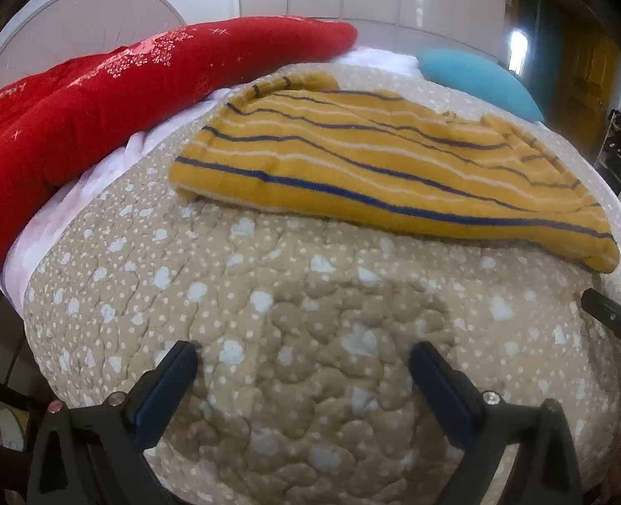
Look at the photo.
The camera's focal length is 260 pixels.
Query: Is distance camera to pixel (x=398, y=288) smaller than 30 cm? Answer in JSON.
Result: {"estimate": true}
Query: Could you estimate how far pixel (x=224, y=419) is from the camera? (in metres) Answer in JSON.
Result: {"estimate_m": 0.084}
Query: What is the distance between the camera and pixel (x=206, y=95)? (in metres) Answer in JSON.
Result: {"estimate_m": 0.356}
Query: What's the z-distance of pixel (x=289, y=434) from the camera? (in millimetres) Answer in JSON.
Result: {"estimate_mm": 82}
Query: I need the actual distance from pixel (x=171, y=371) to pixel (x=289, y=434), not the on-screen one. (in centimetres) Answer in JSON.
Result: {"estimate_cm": 5.2}
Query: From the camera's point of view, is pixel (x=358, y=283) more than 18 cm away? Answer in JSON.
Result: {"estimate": false}
